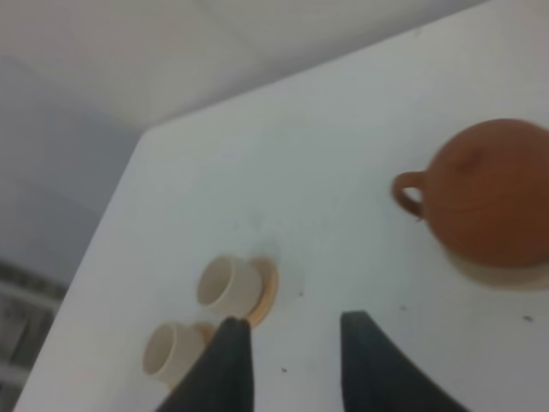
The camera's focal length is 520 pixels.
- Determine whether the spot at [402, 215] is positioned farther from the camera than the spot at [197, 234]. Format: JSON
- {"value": false}
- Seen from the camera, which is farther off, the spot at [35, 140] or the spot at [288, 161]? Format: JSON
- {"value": "spot at [35, 140]"}
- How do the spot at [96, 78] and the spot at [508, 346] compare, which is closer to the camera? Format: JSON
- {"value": "spot at [508, 346]"}
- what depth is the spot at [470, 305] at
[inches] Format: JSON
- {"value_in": 12.4}
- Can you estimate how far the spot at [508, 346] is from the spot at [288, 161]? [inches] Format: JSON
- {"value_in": 11.5}
